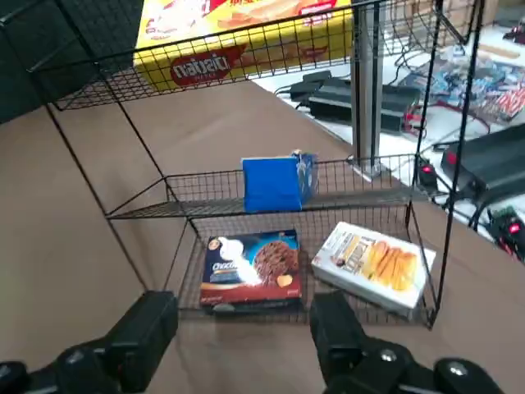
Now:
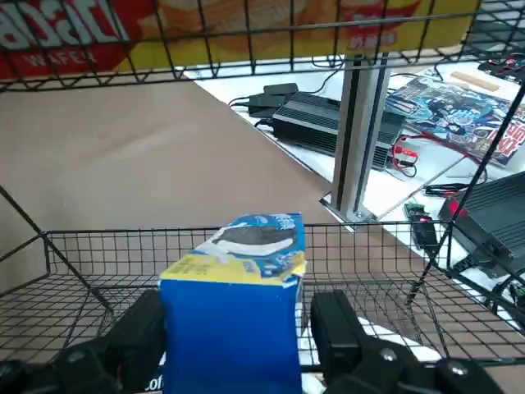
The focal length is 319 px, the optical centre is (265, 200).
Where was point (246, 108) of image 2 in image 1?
[289, 95]
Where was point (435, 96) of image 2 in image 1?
[452, 69]
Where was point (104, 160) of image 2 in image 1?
[183, 143]
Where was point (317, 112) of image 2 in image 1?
[345, 93]
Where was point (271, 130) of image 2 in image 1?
[309, 110]
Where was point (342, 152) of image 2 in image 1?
[355, 119]
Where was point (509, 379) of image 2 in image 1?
[474, 268]
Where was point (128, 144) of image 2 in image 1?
[199, 130]
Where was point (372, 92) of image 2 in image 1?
[369, 73]
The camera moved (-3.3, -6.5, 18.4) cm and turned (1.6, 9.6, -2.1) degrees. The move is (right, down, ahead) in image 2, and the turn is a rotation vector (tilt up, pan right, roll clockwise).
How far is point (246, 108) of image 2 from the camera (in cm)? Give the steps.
Match in image 1: (289, 95)
Lens distortion: small
Without the rotation = (289, 95) rotated by (-1.6, -9.6, 2.1) degrees = (239, 105)
Parallax in x = 239 - 246 = -7 px, too small to triangulate
Depth by eye ≈ 78.2 cm
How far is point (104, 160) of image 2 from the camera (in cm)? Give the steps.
Match in image 1: (183, 143)
Lens distortion: small
Without the rotation = (183, 143) rotated by (-1.6, -9.6, 2.1) degrees = (126, 145)
Parallax in x = 126 - 104 = 22 px
Pixels from centre = 126 - 265 = -139 px
Depth = (focal length × move right - pixels from centre × move ahead) / parallax = (319 × (-3.3) - (-139) × 18.4) / 22 = (-1052.7 - (-2557.6)) / 22 = 1504.9 / 22 = 68.4 cm
